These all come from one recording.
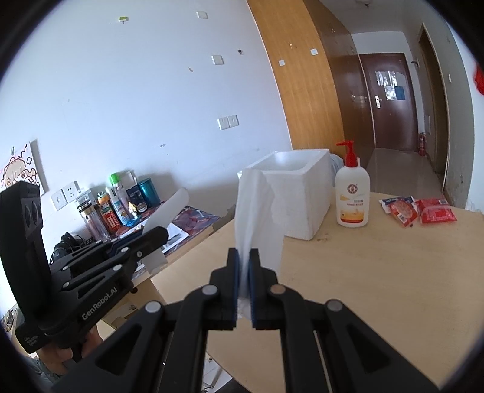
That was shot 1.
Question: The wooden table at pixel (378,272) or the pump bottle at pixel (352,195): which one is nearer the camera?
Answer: The wooden table

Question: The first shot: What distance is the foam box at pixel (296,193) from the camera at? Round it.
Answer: 34 centimetres

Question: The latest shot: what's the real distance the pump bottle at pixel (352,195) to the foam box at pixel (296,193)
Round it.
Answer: 13 centimetres

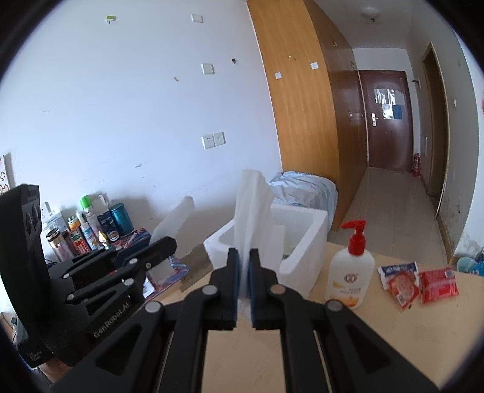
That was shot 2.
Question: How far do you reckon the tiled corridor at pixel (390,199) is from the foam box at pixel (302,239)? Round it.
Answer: 248 centimetres

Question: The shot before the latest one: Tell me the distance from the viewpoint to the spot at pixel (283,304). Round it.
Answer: 7 centimetres

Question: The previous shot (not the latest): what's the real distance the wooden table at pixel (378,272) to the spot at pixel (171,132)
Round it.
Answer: 113 centimetres

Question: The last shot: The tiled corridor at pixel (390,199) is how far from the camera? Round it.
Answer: 189 centimetres

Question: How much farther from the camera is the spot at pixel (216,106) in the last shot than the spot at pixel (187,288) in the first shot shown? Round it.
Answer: 76 centimetres

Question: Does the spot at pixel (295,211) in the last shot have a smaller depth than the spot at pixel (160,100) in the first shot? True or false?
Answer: True

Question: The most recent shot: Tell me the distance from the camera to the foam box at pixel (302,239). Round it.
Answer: 27 centimetres

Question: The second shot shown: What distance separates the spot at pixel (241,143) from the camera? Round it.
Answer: 134 centimetres

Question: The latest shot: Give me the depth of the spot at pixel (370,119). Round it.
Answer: 264 centimetres

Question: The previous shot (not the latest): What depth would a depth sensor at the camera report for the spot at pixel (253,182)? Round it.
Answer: 15 centimetres

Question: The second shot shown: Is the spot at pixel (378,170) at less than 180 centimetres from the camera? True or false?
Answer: False

